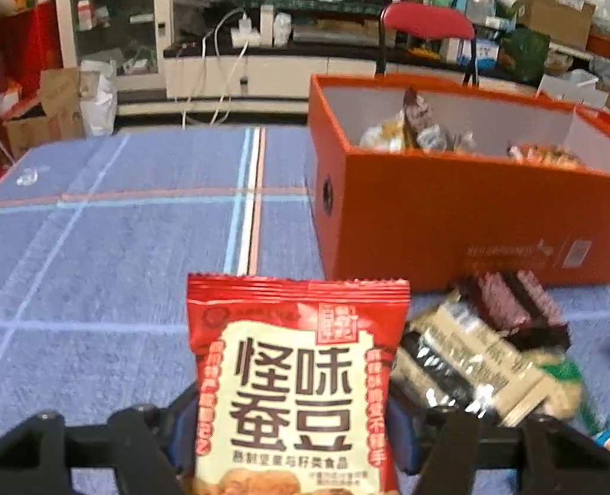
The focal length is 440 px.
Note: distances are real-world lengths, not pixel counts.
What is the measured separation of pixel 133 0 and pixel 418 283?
165.4cm

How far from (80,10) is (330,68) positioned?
3.347ft

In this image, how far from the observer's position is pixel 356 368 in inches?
5.41

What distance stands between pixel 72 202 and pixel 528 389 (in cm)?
40.4

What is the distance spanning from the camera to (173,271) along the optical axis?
12.10 inches

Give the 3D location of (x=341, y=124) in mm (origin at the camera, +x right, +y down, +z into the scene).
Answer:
(33, -111, 388)

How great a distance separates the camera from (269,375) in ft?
0.441

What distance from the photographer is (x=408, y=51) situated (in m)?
1.461

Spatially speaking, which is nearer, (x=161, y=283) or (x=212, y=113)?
(x=161, y=283)

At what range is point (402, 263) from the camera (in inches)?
10.87

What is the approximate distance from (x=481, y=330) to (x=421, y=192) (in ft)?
0.279

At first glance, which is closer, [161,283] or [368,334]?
[368,334]

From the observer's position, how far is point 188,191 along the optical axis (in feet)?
1.303

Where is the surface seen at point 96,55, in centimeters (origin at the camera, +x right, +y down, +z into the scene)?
(-83.5, -79.0, 152.0)

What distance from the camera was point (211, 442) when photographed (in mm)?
118

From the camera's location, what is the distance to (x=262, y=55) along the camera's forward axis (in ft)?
4.601

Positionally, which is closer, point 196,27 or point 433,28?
point 433,28
